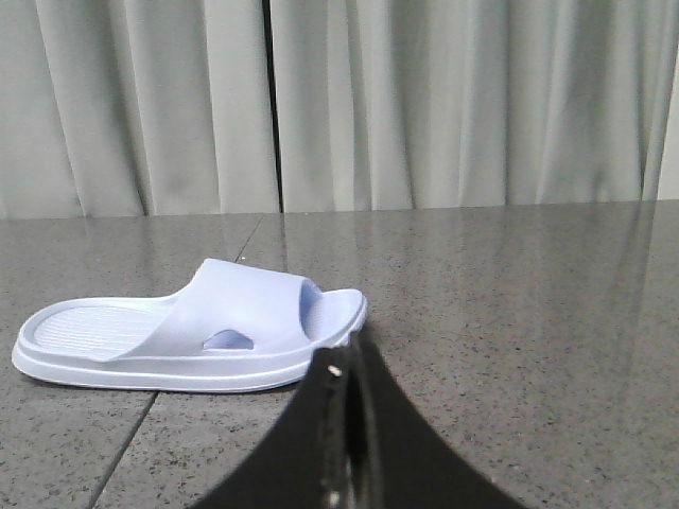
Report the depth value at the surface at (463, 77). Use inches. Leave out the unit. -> 27.6
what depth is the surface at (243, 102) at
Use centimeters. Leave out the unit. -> 72.6
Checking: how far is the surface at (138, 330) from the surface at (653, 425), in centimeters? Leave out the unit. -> 31.9
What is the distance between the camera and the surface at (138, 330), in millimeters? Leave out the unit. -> 362
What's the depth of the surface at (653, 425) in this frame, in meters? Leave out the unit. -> 0.283
